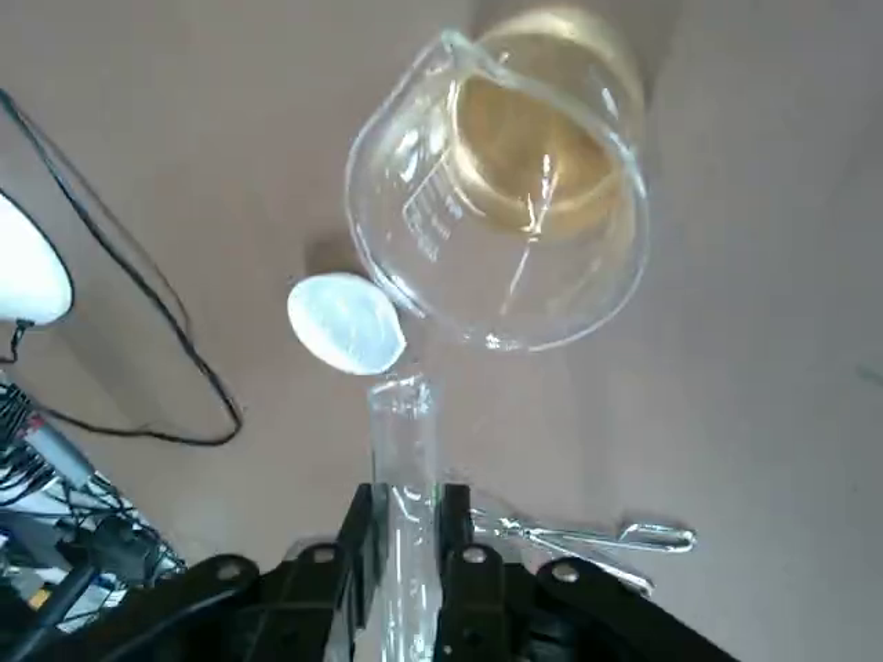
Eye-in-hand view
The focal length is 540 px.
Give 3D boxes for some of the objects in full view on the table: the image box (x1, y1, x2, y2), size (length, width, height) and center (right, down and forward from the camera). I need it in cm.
glass beaker: [346, 8, 647, 350], [7.6, 7.2, 9.7], [2.6, -5.6, 17.0] cm

